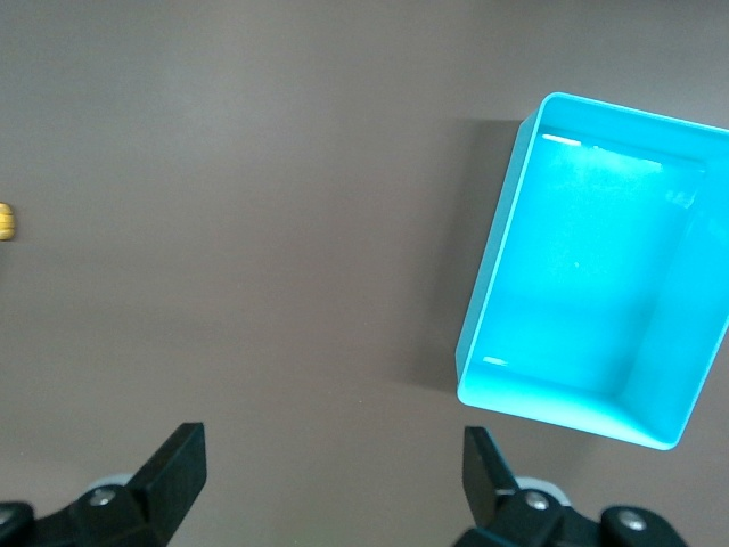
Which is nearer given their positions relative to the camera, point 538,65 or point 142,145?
point 538,65

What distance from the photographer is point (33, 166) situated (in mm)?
546

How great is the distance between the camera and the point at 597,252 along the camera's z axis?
528 millimetres

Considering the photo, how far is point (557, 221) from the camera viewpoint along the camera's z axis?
0.53 m

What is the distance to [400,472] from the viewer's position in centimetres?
60.1

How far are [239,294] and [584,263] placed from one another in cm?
43.0

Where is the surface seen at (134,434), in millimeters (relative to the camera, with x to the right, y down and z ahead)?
(-326, 224, 614)

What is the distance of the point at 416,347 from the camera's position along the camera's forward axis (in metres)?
0.56

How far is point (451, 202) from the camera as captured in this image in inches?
20.71

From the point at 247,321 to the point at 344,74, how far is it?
325 mm

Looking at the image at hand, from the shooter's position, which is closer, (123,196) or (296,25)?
(296,25)

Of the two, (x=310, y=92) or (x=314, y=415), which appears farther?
(x=314, y=415)

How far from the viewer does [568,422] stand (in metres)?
0.47

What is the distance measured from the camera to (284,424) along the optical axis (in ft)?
1.96

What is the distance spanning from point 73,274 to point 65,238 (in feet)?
0.15

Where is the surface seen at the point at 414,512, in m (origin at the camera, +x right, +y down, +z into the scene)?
(0.065, 0.331, 0.612)

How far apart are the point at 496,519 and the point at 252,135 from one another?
506mm

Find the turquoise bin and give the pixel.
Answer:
(489, 299)
